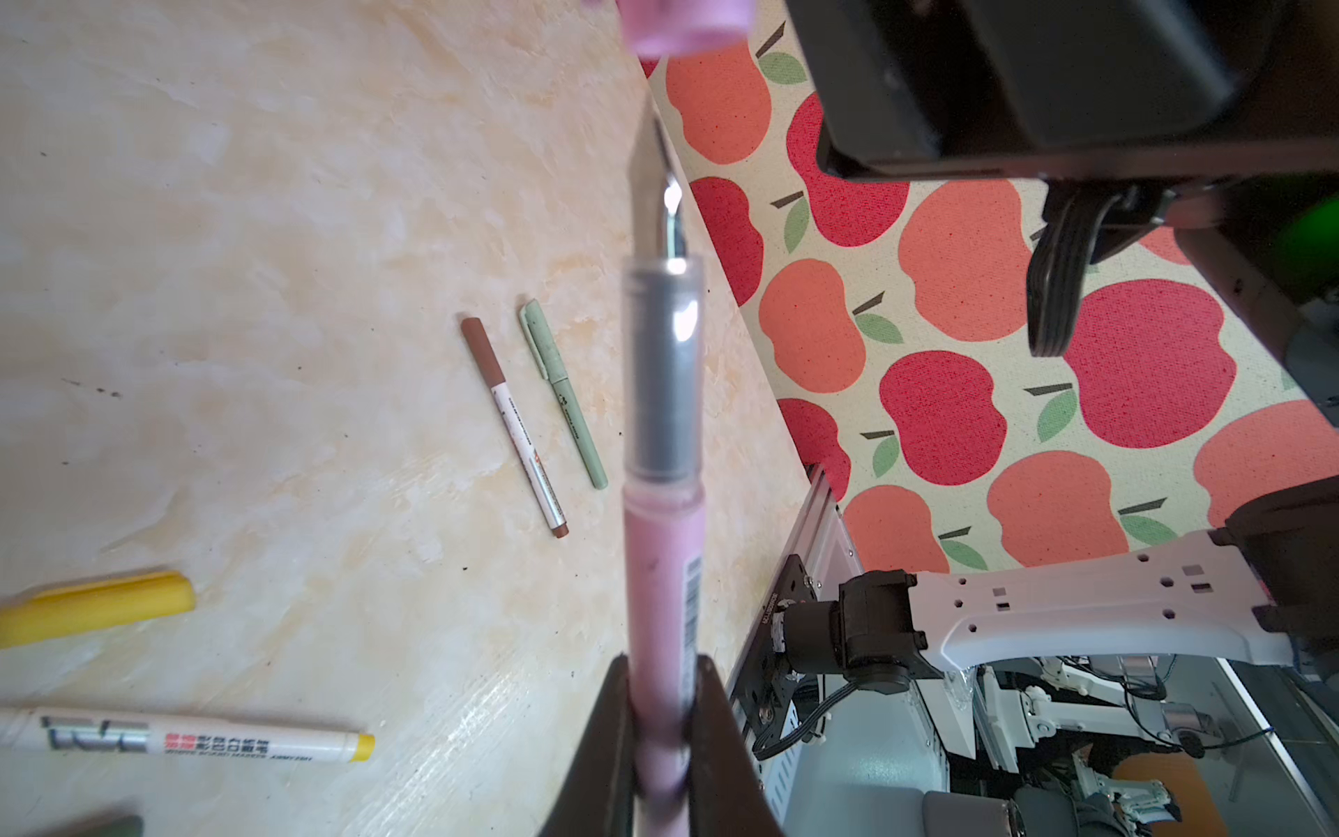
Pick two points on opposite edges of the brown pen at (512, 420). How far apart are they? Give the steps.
Real size ~ 14.3 cm
Edge pixels: (467, 318), (564, 535)
Size in the image = sqrt((564 - 467)**2 + (535 - 318)**2) = 238 px
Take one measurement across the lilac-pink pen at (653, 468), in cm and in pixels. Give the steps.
Real size ~ 1.0 cm
Edge pixels: (626, 469), (700, 468)
Size in the image = sqrt((700 - 626)**2 + (469 - 468)**2) = 74 px
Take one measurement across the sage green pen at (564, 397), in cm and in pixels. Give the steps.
Real size ~ 13.5 cm
Edge pixels: (526, 305), (601, 488)
Size in the image = sqrt((601 - 526)**2 + (488 - 305)**2) = 198 px
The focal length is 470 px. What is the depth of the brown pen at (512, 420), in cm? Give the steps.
Depth = focal length * real size / size in the image = 470 * 14.3 / 238 = 28.2 cm
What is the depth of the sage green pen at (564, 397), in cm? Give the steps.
Depth = focal length * real size / size in the image = 470 * 13.5 / 198 = 32.0 cm
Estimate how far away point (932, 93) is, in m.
0.077
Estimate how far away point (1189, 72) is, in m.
0.053
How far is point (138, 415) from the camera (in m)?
0.174
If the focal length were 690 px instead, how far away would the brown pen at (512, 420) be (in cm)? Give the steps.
Depth = focal length * real size / size in the image = 690 * 14.3 / 238 = 41.5 cm
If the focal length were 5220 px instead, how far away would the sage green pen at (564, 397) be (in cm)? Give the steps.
Depth = focal length * real size / size in the image = 5220 * 13.5 / 198 = 355.9 cm
